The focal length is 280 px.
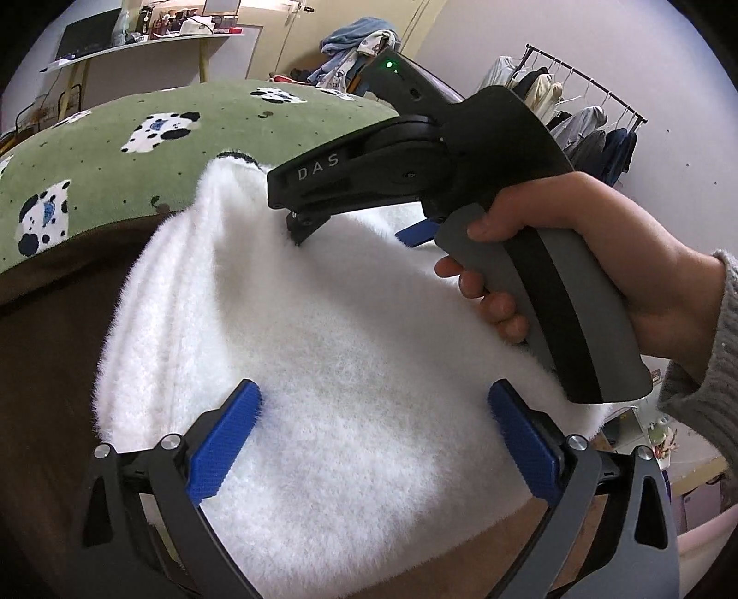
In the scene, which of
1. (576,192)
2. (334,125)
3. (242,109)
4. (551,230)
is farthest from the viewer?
(334,125)

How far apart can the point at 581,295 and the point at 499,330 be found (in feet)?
0.181

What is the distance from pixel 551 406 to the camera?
11.7 cm

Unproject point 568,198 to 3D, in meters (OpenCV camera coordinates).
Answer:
(0.076, -0.041, 0.084)

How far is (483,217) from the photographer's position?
11.8 cm

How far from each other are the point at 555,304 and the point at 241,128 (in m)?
0.397

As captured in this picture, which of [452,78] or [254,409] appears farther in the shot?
[452,78]

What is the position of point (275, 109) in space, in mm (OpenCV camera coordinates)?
(-148, -301, 346)

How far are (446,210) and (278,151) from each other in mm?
290

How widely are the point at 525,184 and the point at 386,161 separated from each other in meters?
0.059

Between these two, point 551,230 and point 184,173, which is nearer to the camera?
point 551,230

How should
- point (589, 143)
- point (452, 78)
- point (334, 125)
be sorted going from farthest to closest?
1. point (452, 78)
2. point (589, 143)
3. point (334, 125)

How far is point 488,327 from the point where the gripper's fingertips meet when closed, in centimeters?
7.3

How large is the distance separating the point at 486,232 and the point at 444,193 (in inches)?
1.03

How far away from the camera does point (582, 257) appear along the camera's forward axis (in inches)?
3.74

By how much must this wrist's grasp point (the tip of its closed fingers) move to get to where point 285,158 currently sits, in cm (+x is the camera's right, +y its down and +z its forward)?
(-11.1, -22.4, 19.2)

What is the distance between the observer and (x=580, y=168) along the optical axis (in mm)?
648

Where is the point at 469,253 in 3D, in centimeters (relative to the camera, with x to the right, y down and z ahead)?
(5.1, -2.7, 14.1)

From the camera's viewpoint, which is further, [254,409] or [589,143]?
[589,143]

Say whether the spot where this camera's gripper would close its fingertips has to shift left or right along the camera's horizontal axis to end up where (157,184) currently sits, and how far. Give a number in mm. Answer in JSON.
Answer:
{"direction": "left", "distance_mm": 234}

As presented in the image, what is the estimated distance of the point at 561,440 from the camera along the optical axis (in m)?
0.068

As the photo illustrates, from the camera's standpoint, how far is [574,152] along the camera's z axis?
2.114 ft

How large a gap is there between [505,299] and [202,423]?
147mm

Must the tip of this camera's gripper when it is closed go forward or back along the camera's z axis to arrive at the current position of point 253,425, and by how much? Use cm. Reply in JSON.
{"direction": "back", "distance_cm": 2.9}

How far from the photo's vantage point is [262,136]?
31.2 centimetres

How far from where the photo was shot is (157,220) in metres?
0.235

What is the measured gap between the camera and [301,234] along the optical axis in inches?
6.27
